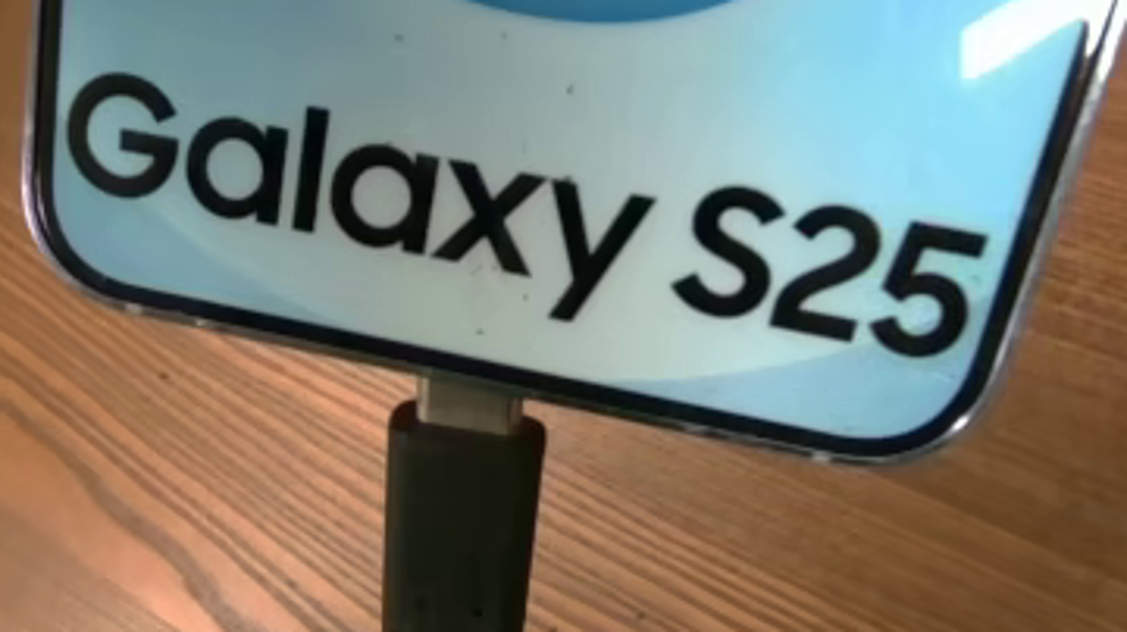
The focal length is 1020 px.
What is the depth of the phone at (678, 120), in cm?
7.1
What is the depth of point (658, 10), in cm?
6.7
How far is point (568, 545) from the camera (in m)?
0.392
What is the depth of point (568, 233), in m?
0.071
